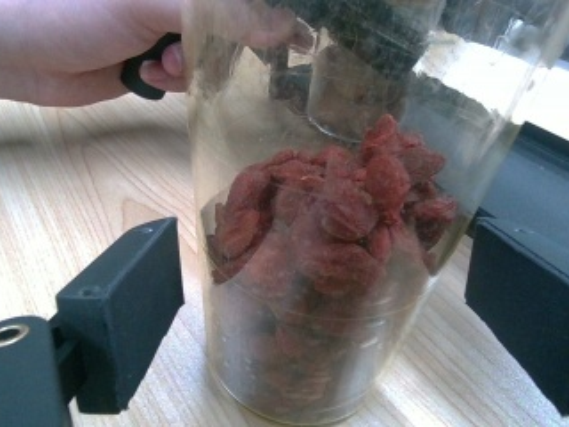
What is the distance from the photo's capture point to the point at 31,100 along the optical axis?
22.6 centimetres

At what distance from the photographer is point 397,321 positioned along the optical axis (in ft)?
0.356

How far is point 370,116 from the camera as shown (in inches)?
2.84

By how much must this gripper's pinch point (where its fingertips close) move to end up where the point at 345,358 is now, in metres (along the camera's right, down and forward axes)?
(0.007, 0.036, 0.000)

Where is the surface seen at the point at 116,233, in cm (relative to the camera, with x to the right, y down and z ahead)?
(-8.5, 1.0, 19.6)

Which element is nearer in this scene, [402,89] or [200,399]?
[402,89]

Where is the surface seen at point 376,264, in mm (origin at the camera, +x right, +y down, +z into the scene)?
(21, 12, 89)

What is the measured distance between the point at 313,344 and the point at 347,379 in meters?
0.023

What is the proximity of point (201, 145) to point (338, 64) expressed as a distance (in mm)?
40

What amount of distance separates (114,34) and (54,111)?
13.4 cm

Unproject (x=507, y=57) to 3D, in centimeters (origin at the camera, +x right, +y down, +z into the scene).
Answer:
(4.0, -2.8, 6.7)

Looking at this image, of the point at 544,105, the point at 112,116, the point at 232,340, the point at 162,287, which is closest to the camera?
the point at 162,287

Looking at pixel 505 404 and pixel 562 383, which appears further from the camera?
pixel 505 404

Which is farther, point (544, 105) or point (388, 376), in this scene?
point (544, 105)

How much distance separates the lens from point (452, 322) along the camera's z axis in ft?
0.569

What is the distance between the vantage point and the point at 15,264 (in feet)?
0.583

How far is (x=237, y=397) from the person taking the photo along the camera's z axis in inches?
5.45

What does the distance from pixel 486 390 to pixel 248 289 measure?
0.365ft

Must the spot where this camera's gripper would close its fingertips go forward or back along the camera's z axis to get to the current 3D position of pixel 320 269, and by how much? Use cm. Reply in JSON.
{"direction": "back", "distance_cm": 2.1}

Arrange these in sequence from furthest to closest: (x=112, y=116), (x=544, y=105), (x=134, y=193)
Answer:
(x=544, y=105)
(x=112, y=116)
(x=134, y=193)

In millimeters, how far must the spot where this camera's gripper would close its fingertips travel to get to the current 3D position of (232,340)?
44

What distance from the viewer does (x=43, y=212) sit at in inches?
8.06

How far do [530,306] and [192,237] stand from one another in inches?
6.15

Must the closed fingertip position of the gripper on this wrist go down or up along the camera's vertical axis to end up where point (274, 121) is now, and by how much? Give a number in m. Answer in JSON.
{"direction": "up", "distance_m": 0.025}

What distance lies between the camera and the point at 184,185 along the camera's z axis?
235 mm

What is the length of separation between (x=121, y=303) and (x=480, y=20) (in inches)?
3.07

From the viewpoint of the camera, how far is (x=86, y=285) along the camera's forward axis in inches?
2.65
